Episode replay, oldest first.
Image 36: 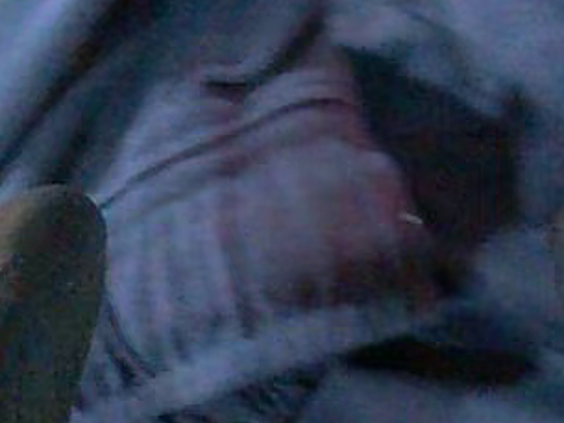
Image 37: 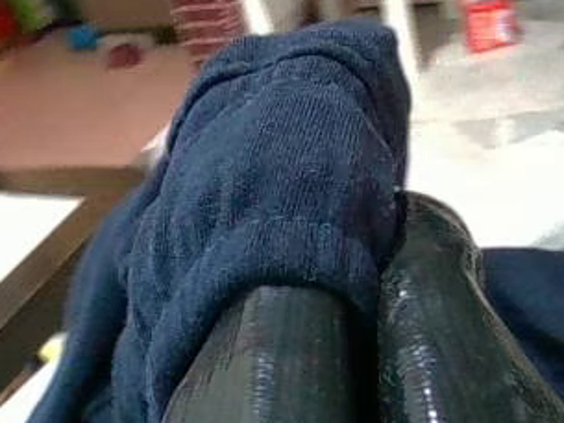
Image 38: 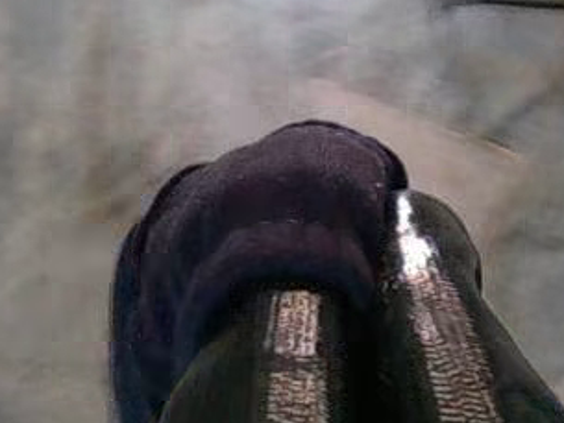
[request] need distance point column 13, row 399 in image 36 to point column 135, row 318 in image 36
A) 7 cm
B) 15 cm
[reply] A)
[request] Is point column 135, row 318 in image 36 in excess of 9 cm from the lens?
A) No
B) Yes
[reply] B)
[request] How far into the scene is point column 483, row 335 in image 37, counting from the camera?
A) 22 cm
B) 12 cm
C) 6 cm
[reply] C)
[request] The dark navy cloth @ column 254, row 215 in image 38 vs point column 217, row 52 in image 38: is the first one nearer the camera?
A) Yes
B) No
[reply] A)
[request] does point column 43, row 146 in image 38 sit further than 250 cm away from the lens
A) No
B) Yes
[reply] A)
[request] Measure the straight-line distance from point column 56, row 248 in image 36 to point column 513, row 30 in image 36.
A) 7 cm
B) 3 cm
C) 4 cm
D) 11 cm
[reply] D)
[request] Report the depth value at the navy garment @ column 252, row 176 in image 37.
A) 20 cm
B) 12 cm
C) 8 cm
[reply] C)
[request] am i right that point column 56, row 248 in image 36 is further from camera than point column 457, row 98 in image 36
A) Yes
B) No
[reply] B)
